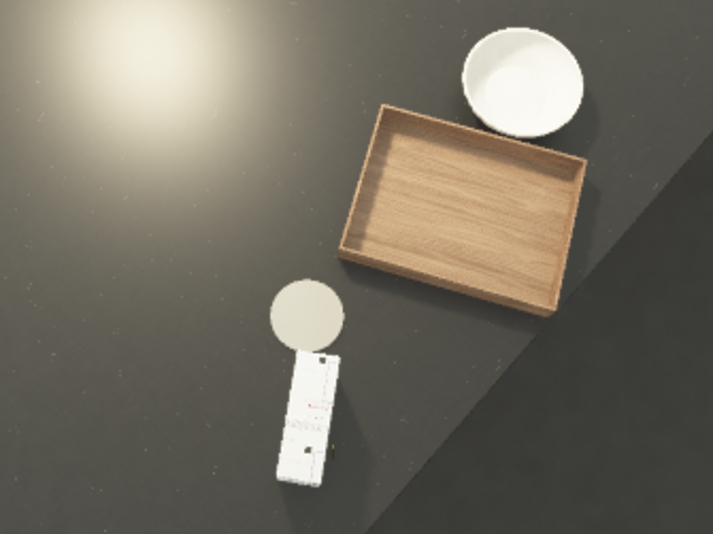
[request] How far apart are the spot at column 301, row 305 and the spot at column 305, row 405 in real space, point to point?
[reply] Around 0.168 meters.
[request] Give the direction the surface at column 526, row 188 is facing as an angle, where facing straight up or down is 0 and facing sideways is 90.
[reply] Around 0°.
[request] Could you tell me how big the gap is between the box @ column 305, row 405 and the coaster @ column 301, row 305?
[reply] Around 0.016 meters.
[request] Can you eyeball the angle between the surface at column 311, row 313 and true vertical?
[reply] Around 90°.
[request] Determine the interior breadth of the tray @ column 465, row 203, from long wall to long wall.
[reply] Around 0.205 meters.
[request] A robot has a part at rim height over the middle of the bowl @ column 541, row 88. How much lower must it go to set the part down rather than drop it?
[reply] Around 0.039 meters.
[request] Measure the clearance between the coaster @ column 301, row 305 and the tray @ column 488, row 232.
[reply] Around 0.042 meters.
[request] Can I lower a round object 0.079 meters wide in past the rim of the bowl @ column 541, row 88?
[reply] Yes.
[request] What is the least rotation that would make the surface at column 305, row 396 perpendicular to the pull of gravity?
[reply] Around 0°.
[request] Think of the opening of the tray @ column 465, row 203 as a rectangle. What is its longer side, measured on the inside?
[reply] Around 0.274 meters.
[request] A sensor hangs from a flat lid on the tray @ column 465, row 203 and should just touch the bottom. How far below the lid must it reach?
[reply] Around 0.036 meters.
